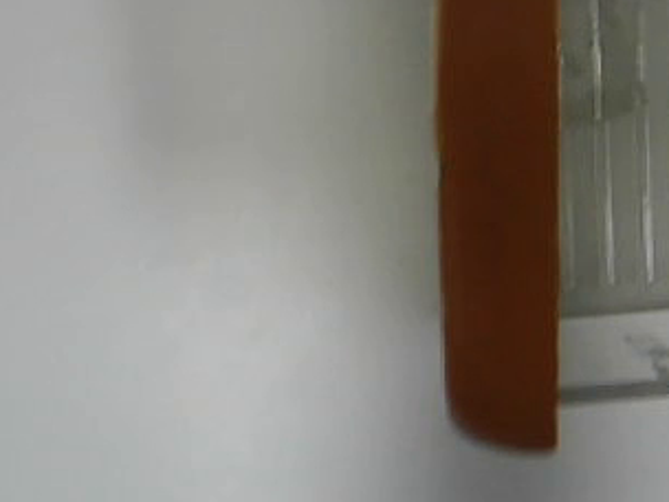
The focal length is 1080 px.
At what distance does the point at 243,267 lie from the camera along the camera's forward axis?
0.317m

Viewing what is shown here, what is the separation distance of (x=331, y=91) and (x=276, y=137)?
2.1cm

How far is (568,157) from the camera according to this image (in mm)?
312

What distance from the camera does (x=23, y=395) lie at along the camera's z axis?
32.3 centimetres

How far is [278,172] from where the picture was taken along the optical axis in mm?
312

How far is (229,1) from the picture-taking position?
30.4 cm

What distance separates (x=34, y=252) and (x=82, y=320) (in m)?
0.024

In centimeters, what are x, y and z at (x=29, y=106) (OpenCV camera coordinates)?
(-8.7, -4.1, 30.8)

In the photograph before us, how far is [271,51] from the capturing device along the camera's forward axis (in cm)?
30.6

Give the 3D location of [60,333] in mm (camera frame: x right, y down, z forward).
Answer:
(-81, 24, 320)

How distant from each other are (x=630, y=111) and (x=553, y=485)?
0.368 ft

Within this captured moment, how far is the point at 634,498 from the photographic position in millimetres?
329

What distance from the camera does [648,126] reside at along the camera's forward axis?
31.0cm

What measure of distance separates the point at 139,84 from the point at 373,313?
9.5cm

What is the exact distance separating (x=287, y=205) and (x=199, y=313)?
0.135 ft

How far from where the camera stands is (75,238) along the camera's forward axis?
12.40 inches

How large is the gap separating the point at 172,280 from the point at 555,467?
126 mm

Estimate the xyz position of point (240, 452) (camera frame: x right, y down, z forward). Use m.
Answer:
(-0.028, 0.060, 0.326)
